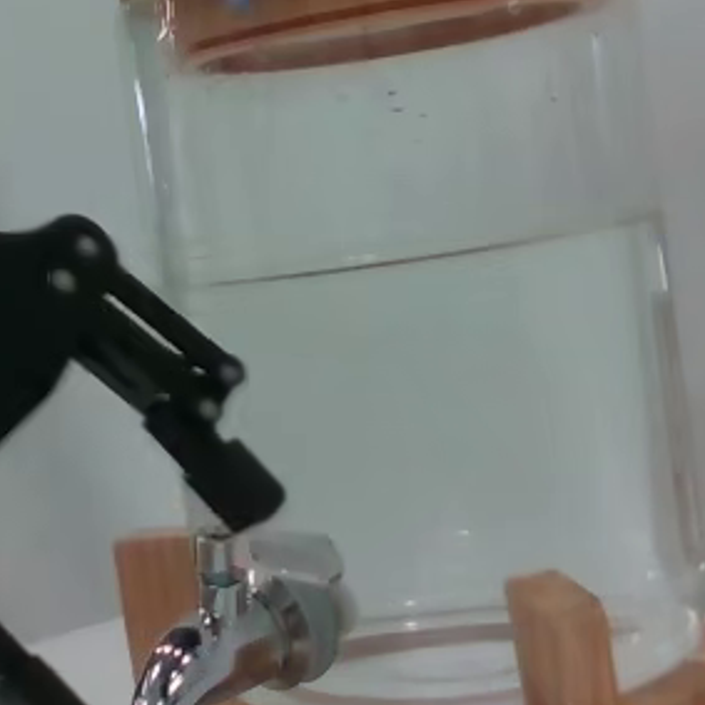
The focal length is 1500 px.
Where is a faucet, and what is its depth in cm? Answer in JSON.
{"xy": [272, 616], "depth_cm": 40.5}
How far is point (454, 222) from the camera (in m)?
0.40
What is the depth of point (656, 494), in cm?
40.9
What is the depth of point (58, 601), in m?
1.05
